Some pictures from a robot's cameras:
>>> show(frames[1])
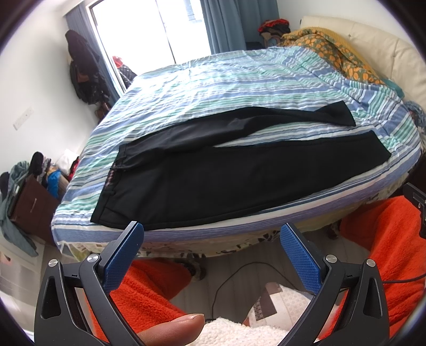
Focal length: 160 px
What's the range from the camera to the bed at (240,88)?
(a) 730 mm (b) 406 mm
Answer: a
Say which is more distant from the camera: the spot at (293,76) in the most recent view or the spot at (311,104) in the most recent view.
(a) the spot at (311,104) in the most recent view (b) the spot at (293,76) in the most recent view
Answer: b
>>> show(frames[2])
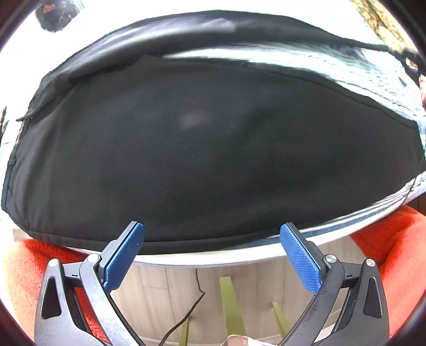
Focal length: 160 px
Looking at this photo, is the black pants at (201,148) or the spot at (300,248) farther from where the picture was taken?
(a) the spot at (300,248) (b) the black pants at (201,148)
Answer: b
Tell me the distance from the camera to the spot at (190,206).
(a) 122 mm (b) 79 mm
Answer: a
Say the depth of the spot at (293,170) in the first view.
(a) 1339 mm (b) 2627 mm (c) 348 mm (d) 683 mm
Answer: c
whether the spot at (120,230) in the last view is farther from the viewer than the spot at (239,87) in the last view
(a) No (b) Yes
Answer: a
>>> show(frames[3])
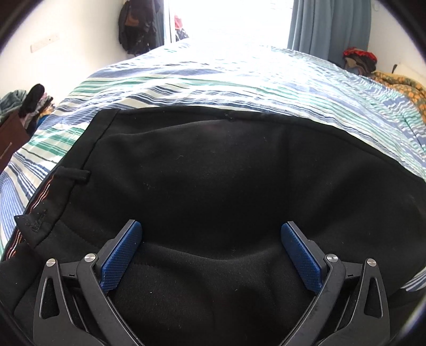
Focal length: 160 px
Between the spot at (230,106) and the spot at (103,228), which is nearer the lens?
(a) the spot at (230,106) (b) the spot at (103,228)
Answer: b
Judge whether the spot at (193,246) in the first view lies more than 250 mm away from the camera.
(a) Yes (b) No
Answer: a
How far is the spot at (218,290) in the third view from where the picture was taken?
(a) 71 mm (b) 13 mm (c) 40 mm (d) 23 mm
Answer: a
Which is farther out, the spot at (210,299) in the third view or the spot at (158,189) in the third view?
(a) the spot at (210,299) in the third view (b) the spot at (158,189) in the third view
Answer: b
